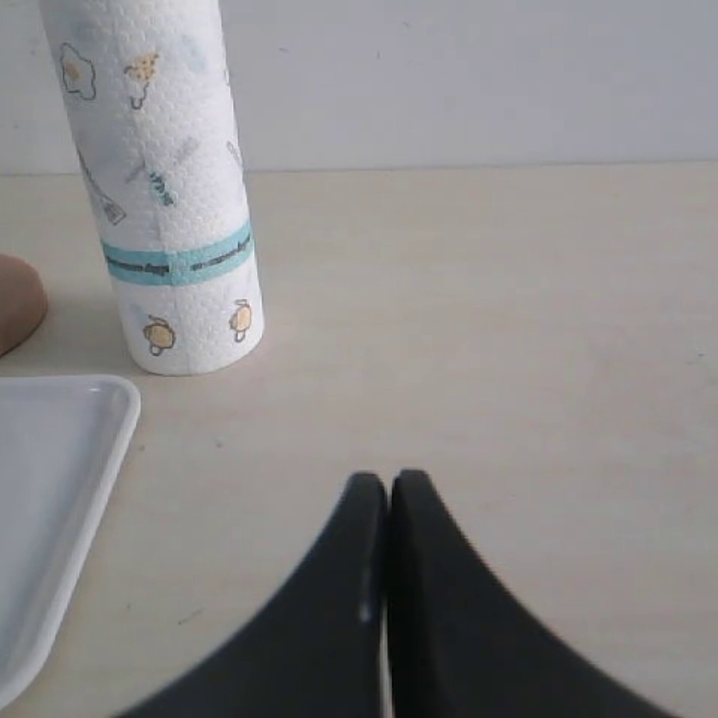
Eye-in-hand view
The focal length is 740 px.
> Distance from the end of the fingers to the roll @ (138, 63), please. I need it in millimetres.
From the fingertips, the distance to the roll comes to 285 mm.
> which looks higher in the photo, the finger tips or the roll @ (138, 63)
In the photo, the roll @ (138, 63) appears higher than the finger tips.
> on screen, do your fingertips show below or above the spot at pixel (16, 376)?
In the photo, the fingertips are below the spot at pixel (16, 376).
